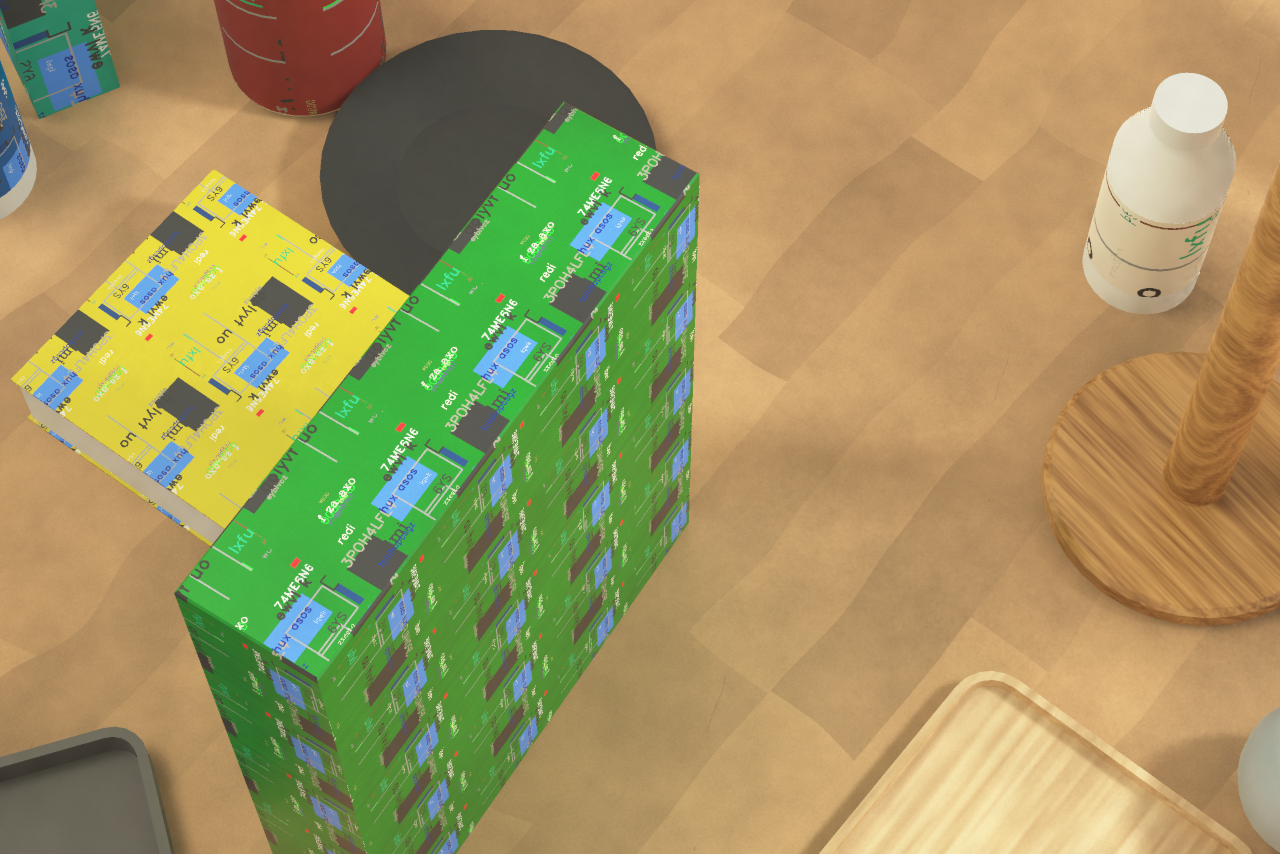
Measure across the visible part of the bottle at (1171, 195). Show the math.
Actual size ≈ 5.1 cm
Endpoints: (1105, 173), (1220, 212)
Apparent size = √((1220 − 1105)² + (212 − 173)²) = 121 px
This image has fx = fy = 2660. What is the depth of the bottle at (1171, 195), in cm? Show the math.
Depth = focal length × actual size ÷ apparent size = 2660 × 5.1 ÷ 121 = 112.1 cm
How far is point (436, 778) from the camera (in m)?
0.986
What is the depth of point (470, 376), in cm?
86.1
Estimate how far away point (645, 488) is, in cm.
104.4
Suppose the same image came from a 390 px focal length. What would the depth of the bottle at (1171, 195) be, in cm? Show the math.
Depth = focal length × actual size ÷ apparent size = 390 × 5.1 ÷ 121 = 16.4 cm
